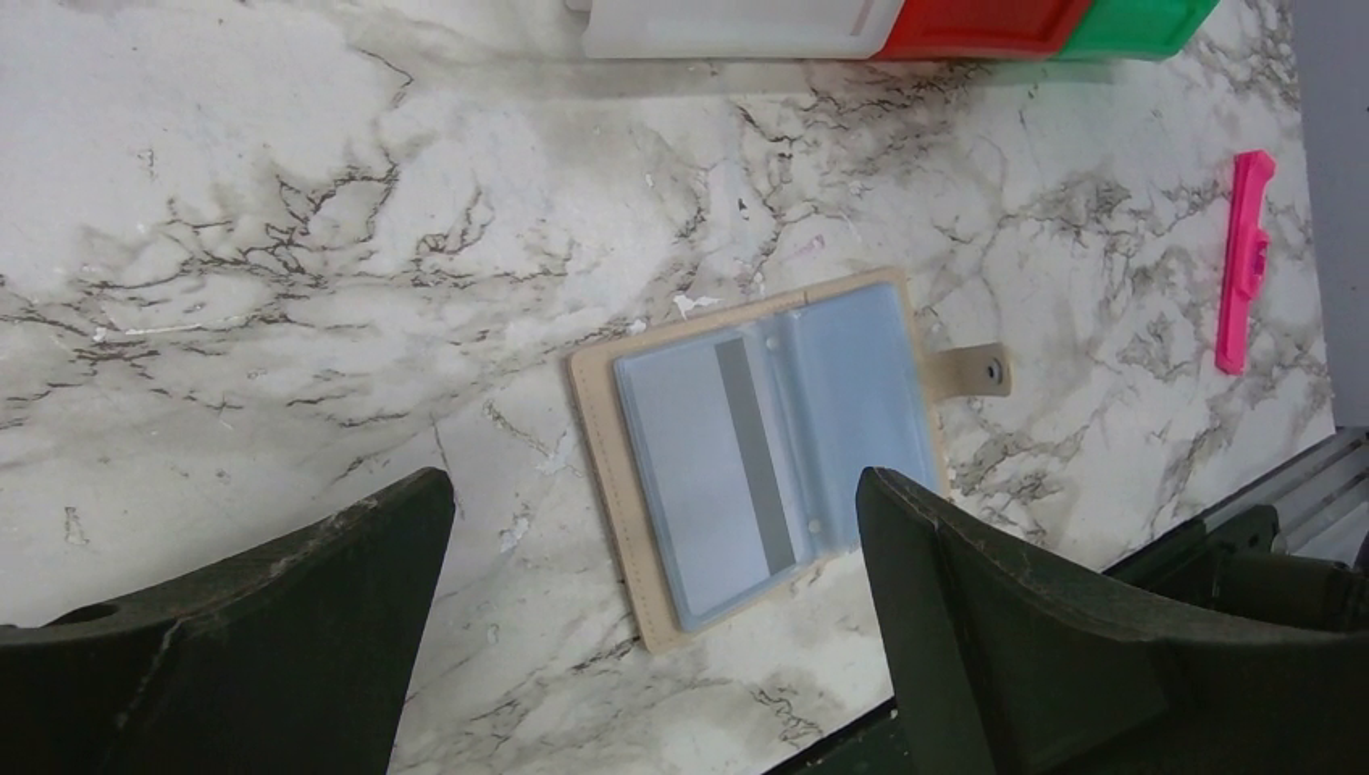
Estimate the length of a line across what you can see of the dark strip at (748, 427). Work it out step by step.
Actual span ~ 8.5 cm
Opposite edges: (728, 340), (782, 568)
Span in the image = sqrt((782 - 728)**2 + (568 - 340)**2) = 234 px
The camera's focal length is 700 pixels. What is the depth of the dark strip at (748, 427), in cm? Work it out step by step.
Depth = focal length * actual span / span in the image = 700 * 8.5 / 234 = 25.4 cm
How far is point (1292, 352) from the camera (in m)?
0.541
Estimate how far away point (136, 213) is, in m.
0.164
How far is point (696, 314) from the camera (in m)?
0.248
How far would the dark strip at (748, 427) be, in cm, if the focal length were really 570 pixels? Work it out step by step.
Depth = focal length * actual span / span in the image = 570 * 8.5 / 234 = 20.7 cm
